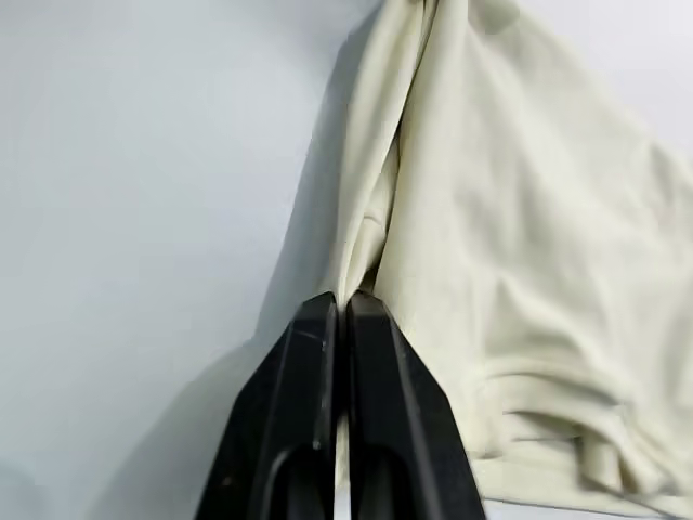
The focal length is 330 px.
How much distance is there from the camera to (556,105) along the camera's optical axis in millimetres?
144

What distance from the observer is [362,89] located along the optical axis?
110 mm

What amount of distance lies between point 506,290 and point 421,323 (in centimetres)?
4.4

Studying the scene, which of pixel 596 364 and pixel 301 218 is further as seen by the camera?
pixel 596 364

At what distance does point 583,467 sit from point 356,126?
174 millimetres

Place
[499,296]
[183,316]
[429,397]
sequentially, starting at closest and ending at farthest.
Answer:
[429,397] < [183,316] < [499,296]

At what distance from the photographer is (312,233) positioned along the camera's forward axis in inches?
4.29

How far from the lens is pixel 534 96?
0.14 meters

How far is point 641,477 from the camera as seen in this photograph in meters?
0.15

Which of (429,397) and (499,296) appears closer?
(429,397)

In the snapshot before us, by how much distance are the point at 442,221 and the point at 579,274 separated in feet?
0.25

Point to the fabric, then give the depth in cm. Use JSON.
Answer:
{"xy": [509, 249], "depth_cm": 13.0}

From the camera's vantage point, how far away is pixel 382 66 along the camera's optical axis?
11.2 centimetres

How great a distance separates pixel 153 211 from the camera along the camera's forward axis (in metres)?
0.09

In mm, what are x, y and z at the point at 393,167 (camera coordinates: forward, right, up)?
(111, 16, 38)

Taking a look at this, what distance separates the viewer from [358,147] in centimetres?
10.6

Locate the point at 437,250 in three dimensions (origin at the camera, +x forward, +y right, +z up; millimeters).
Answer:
(111, 31, 9)

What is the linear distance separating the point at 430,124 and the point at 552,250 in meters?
0.07
